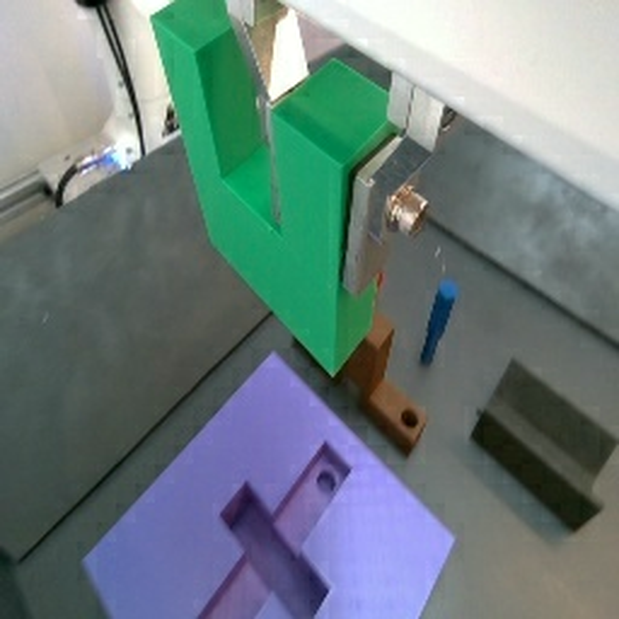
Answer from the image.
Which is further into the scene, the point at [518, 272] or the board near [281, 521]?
the point at [518, 272]
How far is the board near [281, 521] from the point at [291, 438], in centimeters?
5.8 cm
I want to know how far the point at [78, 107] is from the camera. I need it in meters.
0.737 m
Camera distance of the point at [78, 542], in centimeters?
37.8 cm
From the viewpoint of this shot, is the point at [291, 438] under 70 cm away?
yes
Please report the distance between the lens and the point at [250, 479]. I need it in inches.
14.1 in
